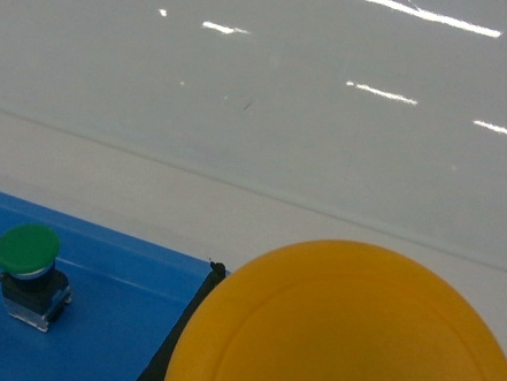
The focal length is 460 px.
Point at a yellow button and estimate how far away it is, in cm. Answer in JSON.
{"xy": [345, 351], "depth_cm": 6.5}
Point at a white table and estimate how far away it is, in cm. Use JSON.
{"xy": [253, 210], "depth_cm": 46.3}
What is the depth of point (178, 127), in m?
0.491
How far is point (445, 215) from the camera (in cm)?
48.0
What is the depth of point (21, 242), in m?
0.288
